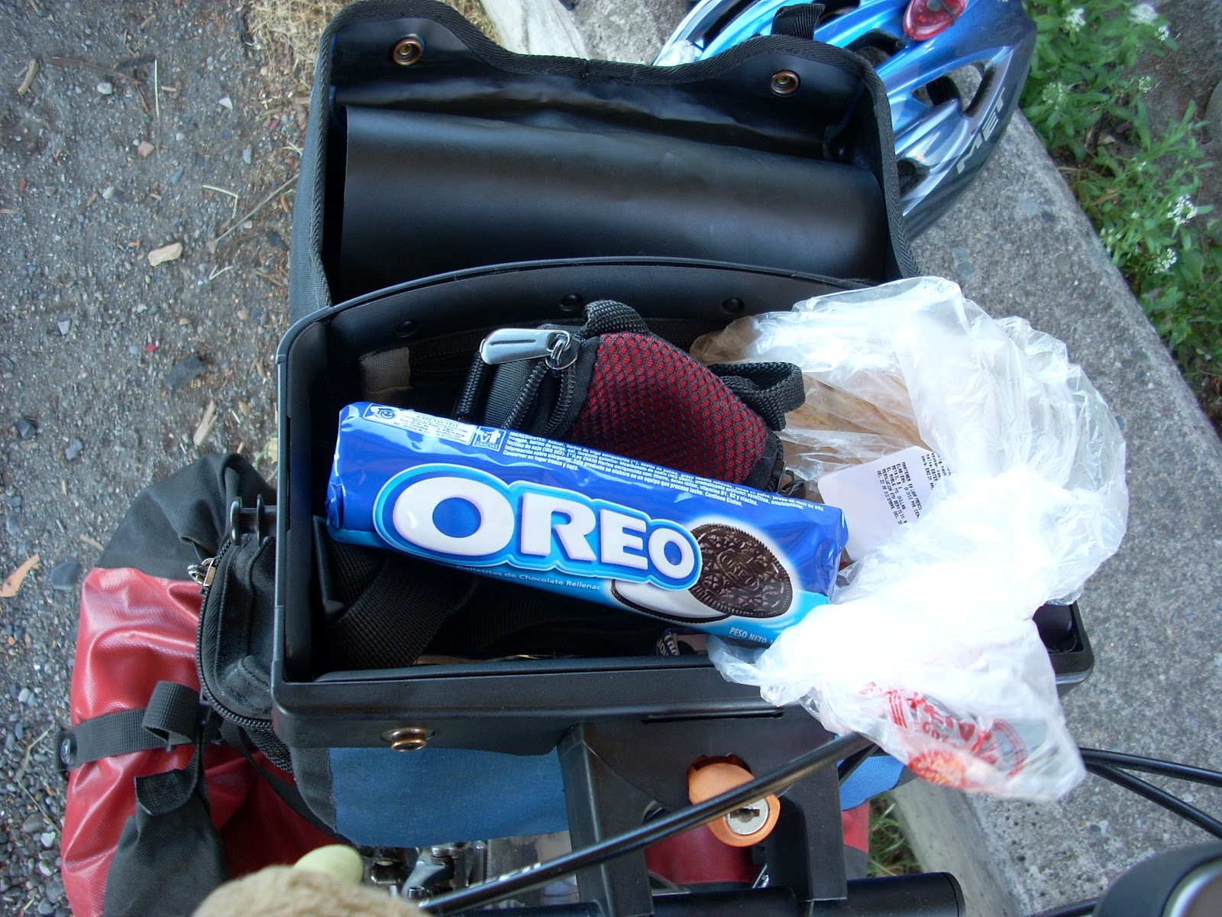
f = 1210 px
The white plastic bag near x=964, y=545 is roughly 169 millimeters across.
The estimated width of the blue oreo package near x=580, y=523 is 47 millimeters.
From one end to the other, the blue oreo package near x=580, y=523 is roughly 163 millimeters.
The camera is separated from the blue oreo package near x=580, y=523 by 384 millimeters.
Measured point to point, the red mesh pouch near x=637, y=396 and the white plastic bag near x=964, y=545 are 119 millimeters apart.
